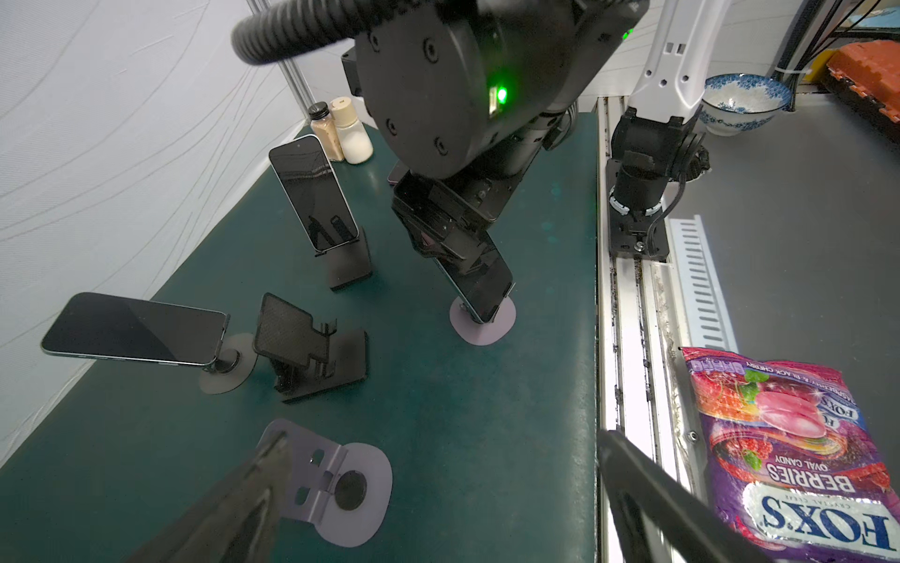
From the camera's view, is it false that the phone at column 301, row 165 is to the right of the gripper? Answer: Yes.
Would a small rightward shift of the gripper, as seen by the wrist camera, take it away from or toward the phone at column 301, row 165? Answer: Away from.
